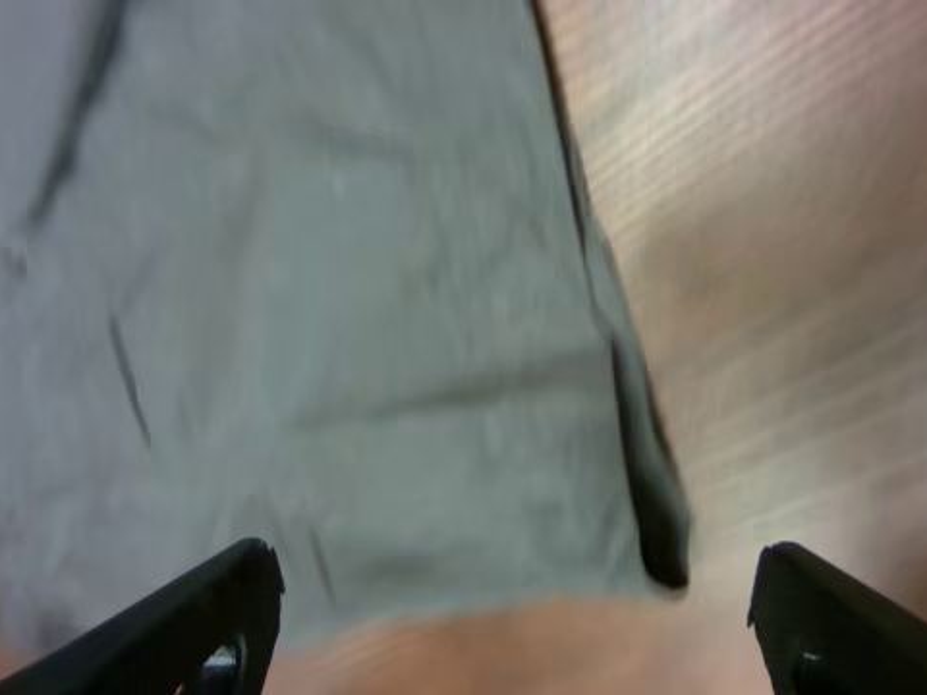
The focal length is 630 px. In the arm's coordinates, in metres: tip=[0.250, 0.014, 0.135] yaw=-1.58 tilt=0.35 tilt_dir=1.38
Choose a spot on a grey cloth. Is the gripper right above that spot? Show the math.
Grey cloth: at (304, 358)
Going straight down, the gripper lands at: (657, 304)
Gap right in the image ~ -0.160 m
Gap up in the image ~ -0.043 m
Image right, in the arm's axes = (cos(yaw), sin(yaw)) = (cos(-1.58), sin(-1.58)) = (-0.009, -1.000)
Image up, in the arm's axes = (-sin(yaw), cos(yaw)) = (1.000, -0.009)
Move = gap right * image right + gap up * image up = -0.160 * (-0.009, -1.000) + (-0.043) * (1.000, -0.009) = (-0.042, 0.160) m
Goal = tip + move = (0.250, 0.014) + (-0.042, 0.160) = (0.208, 0.174) m
Distance to move = sqrt((-0.042)**2 + 0.160**2) = 0.165 m
Lined up (within 0.02 m)? 0.165 >= 0.02, so no
